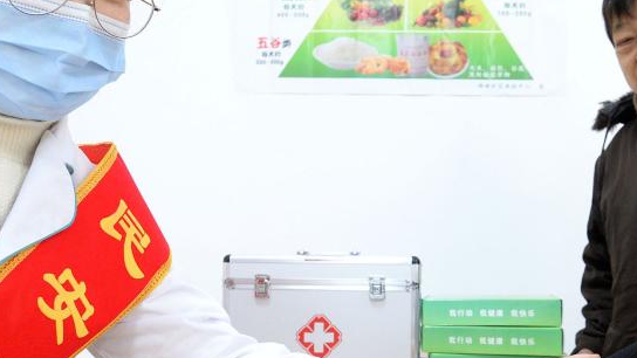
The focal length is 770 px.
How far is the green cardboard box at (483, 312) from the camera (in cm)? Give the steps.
Opposite edges: (421, 312), (562, 312)
Actual size ≈ 34.1 cm
Size in pixels = 562 - 421 = 141 px
Distance from the camera = focal length * actual size / size in pixels = 770 * 34.1 / 141 = 186.2 cm
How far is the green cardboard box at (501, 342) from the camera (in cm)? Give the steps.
Opposite edges: (421, 340), (563, 343)
Actual size ≈ 34.3 cm
Size in pixels = sqrt((563 - 421)^2 + (343 - 340)^2) = 142 px
Distance from the camera = focal length * actual size / size in pixels = 770 * 34.3 / 142 = 186.0 cm
